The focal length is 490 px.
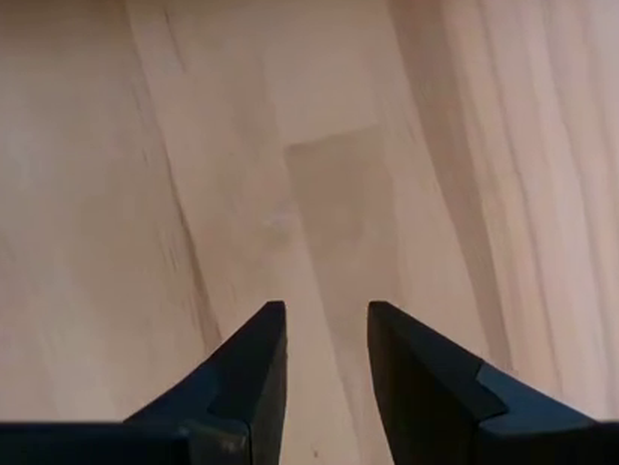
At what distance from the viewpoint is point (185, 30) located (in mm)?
184

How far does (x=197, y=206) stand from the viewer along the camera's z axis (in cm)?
18.8

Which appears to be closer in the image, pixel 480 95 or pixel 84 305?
pixel 84 305

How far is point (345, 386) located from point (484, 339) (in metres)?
0.077

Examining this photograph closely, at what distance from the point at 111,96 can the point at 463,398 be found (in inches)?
6.33

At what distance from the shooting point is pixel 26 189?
166mm

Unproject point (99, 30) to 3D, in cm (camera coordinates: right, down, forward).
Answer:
(-7.6, -7.3, 17.3)

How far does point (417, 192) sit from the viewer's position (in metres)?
0.225

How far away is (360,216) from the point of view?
21.5cm

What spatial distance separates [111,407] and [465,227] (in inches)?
6.80

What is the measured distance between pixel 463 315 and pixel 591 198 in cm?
9.9

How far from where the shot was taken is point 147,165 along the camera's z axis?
181 mm

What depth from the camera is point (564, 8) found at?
0.253m

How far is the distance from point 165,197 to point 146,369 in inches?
2.61

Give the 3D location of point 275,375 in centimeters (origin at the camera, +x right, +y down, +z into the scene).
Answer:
(-0.6, 2.3, 7.7)

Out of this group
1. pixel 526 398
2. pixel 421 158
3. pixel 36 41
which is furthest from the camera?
pixel 421 158

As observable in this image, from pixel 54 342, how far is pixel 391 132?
6.34 inches

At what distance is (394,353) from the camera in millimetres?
87

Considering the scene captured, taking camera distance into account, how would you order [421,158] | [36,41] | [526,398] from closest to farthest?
[526,398] → [36,41] → [421,158]

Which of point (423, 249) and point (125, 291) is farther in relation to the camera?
point (423, 249)

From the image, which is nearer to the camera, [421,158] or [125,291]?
[125,291]

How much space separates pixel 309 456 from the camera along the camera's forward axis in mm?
210

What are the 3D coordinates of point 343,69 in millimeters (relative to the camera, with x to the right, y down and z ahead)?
(14, -69, 209)
